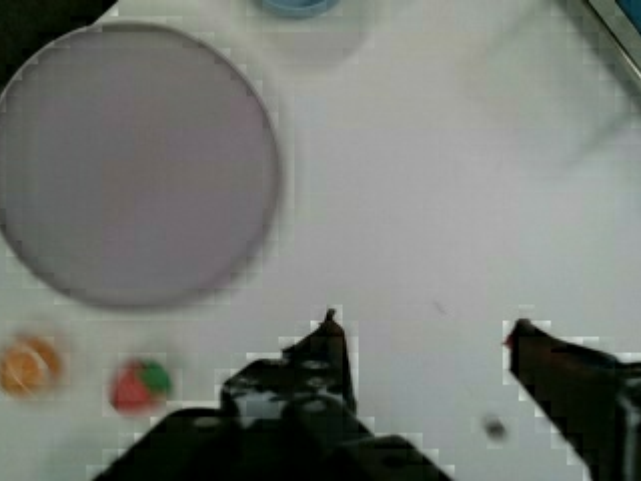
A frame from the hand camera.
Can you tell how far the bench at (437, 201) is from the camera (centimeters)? 54.7 cm from the camera.
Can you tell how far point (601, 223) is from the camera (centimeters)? 54.8 cm from the camera.
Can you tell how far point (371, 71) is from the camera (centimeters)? 54.7 cm from the camera.
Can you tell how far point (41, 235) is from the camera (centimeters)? 53.1 cm from the camera.
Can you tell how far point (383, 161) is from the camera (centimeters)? 54.7 cm from the camera.
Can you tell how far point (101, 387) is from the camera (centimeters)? 54.0 cm from the camera.
